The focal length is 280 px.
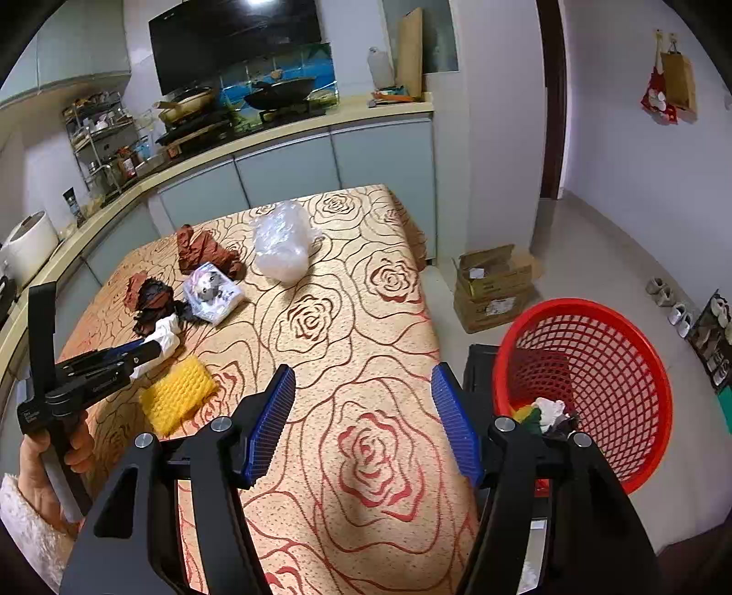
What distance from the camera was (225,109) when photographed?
3.618ft

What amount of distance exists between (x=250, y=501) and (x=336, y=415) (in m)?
0.094

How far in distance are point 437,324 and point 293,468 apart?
996 mm

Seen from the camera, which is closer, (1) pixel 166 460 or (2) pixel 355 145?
(1) pixel 166 460

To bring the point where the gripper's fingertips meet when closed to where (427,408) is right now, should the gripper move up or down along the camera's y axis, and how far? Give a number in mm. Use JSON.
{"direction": "down", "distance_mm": 41}

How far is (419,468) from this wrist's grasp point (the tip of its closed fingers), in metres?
0.085

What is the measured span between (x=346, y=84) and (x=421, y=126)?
0.624 m

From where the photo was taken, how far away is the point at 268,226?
0.984ft

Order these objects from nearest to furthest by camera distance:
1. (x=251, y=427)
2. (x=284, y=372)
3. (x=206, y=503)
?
(x=206, y=503) < (x=251, y=427) < (x=284, y=372)

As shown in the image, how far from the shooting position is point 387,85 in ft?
3.612

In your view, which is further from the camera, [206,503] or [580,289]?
[580,289]

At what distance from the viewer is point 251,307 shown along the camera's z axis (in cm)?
29.7

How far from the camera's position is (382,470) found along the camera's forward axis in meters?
0.160

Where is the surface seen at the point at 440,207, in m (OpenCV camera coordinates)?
(0.315, -0.385, 1.088)

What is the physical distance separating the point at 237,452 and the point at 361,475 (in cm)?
12.1

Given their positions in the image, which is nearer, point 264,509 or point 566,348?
point 264,509

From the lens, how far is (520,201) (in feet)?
2.806

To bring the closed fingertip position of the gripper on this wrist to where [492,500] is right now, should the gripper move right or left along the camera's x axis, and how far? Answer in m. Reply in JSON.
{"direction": "right", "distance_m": 0.029}

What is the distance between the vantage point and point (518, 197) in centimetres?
84.6

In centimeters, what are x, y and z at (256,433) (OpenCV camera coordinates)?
(-3.3, 4.0, 7.5)

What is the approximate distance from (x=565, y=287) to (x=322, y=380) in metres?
1.363

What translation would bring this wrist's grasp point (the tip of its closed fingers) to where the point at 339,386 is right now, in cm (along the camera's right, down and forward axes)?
(-2.0, 3.0, 8.4)

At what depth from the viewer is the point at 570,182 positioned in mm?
1650

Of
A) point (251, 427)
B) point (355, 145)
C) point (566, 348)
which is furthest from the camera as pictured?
point (355, 145)

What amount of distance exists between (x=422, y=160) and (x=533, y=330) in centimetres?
93.4

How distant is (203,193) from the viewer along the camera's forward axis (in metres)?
0.906

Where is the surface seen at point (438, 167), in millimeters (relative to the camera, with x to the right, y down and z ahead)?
(290, -521, 989)
